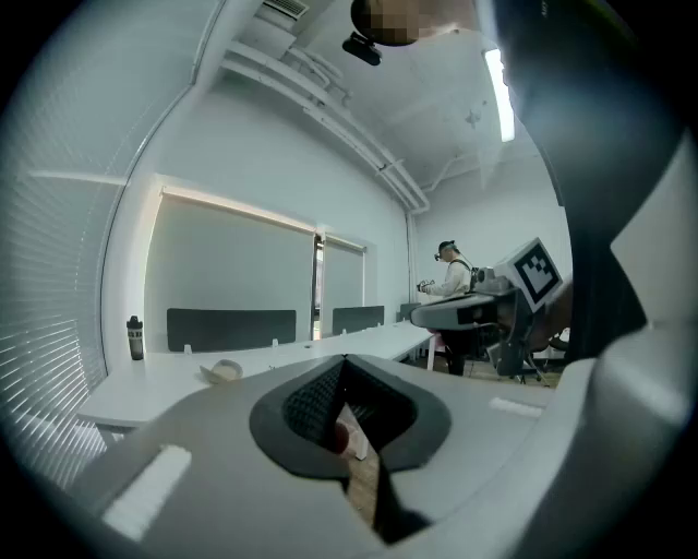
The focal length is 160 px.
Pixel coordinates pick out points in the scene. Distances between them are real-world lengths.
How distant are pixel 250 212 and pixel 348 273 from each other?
1156 millimetres

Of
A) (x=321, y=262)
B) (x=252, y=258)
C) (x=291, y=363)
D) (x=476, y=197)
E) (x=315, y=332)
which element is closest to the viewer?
(x=291, y=363)

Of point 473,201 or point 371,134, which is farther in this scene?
point 473,201

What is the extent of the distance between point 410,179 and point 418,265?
148.1 cm

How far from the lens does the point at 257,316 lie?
0.953 m

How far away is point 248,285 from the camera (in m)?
1.091

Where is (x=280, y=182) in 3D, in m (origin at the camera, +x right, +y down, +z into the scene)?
(-0.537, -0.795, 1.206)

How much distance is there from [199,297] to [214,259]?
0.272 m

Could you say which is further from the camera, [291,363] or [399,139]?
[399,139]

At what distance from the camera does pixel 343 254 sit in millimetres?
1838

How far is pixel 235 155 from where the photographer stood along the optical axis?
92.5 cm

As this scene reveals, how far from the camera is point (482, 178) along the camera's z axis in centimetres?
209.5

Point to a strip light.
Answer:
(502,93)

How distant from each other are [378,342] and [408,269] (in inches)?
76.09

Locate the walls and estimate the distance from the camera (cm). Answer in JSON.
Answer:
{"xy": [252, 165], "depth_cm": 102.8}

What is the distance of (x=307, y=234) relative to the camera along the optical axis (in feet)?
4.935

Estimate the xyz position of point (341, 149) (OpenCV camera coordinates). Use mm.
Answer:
(-50, -1688, 1825)

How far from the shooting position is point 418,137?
6.773 feet

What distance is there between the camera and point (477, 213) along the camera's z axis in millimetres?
2331
